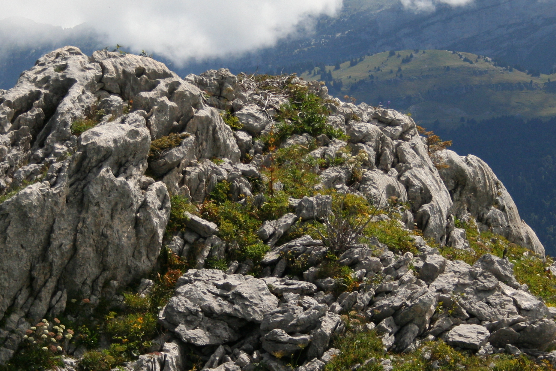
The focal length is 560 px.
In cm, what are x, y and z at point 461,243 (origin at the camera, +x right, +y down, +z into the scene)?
(927, 290, 2906)

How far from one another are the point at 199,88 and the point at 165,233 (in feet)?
41.4

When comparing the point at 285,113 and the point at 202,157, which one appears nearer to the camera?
the point at 202,157

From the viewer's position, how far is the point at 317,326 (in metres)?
16.1

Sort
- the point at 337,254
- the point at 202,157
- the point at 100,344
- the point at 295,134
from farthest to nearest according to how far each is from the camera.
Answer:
the point at 295,134, the point at 202,157, the point at 337,254, the point at 100,344

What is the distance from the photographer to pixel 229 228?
19.9 m

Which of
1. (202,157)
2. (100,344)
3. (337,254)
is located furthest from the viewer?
(202,157)

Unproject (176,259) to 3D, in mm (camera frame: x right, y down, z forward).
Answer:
(-3362, 2419, 18416)

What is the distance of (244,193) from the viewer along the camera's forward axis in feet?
72.6

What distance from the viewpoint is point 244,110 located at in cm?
2924

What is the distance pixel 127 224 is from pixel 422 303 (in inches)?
373

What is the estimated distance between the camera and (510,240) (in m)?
36.8

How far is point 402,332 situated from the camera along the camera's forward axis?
674 inches

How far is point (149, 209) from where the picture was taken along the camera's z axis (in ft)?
60.1

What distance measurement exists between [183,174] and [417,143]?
18565 millimetres

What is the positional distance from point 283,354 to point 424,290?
5422 mm

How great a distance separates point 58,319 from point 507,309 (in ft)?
46.0

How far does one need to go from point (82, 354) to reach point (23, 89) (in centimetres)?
1177

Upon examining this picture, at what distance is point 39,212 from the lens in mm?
16688

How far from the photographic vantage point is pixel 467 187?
121ft

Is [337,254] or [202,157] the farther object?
[202,157]

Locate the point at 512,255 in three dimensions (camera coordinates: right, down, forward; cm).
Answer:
(1160, 343, 2869)

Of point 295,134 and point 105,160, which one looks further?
point 295,134
